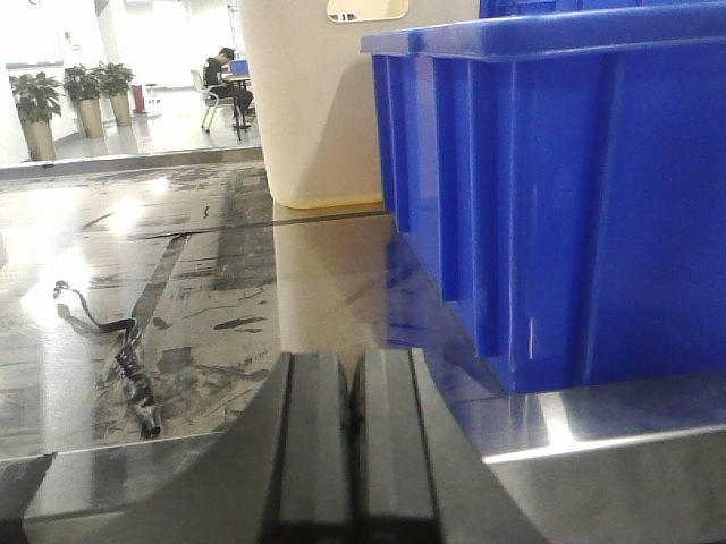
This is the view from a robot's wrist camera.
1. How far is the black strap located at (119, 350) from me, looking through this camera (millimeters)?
About 345 mm
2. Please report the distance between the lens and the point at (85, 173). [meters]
About 0.87 m
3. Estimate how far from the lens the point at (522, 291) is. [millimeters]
About 248 mm
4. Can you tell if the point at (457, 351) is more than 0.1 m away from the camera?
Yes
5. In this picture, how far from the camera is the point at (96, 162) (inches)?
About 34 in
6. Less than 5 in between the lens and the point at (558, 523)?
No
